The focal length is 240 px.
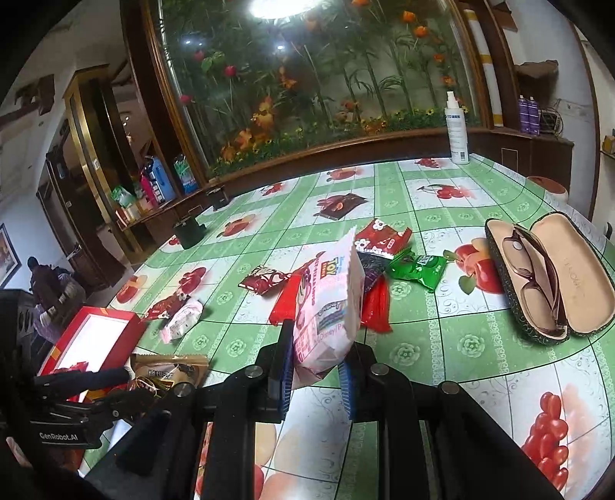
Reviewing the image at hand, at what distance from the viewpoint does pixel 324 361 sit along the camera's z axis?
0.257ft

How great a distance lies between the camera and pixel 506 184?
28.5 centimetres

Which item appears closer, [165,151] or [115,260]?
[165,151]

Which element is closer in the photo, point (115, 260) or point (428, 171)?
point (428, 171)

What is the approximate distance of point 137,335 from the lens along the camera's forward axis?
9.99 inches

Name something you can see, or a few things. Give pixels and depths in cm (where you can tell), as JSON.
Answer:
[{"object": "pink-and-white cartoon-print snack pouch", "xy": [331, 300], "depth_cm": 8.0}, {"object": "green snack packet", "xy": [419, 267], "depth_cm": 20.0}, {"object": "brown bag", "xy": [169, 371], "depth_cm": 15.4}, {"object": "red box", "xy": [90, 339]}]

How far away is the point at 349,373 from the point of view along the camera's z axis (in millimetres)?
78

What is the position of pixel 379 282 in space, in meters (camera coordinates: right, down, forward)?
(0.058, 0.015, 0.202)

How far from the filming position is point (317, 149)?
3.808 feet

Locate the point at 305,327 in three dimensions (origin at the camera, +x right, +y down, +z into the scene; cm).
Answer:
(-0.3, 2.4, 8.7)

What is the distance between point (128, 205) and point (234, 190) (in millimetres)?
1109

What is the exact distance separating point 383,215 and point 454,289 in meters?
0.176

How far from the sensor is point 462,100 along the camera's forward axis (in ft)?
2.829

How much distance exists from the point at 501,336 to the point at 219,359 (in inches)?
9.63

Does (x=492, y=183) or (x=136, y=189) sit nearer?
(x=492, y=183)

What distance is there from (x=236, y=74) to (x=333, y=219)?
1.288 metres

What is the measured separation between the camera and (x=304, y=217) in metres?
0.406

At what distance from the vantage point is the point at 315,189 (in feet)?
1.693
